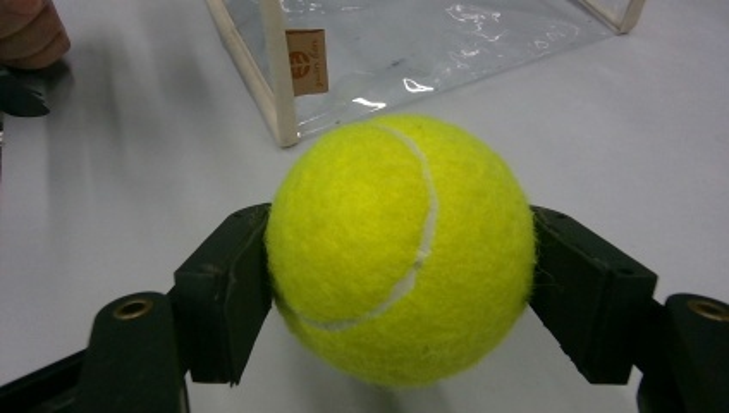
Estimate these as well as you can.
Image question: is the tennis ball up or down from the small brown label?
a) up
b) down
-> b)
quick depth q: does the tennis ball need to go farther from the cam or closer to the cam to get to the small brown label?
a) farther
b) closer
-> a)
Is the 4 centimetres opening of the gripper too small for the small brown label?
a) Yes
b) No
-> b)
